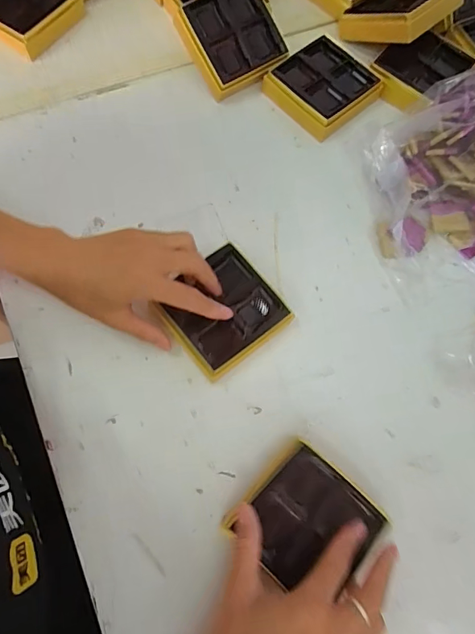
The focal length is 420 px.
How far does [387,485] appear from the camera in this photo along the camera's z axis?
0.366 m

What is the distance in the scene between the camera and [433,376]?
1.337 feet

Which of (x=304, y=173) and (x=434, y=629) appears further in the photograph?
(x=304, y=173)

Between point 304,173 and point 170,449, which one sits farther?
point 304,173

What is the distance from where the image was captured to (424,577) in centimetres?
34.3

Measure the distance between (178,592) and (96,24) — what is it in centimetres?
63.8

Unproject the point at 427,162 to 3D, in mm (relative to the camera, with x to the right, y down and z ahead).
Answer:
(204, -167, 473)

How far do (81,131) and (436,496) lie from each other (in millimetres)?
515

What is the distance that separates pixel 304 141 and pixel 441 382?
0.972ft

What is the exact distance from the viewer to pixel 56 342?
379 mm

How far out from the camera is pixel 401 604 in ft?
1.094

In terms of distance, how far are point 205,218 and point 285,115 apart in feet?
0.524

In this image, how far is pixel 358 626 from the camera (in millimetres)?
274

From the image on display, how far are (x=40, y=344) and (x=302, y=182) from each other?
0.318m

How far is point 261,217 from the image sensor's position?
0.449 metres

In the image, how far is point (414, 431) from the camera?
0.387 m

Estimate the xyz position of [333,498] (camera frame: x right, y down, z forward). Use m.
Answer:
(0.075, 0.146, 0.334)

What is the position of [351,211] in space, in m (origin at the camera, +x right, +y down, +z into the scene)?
(0.119, -0.111, 0.456)

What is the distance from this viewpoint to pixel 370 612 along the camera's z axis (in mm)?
281

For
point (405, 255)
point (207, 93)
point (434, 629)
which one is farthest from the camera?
point (207, 93)

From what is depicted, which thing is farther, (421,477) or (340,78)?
(340,78)

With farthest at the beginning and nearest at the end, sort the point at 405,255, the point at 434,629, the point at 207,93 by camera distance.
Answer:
the point at 207,93 > the point at 405,255 > the point at 434,629

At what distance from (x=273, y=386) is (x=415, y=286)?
18.4cm
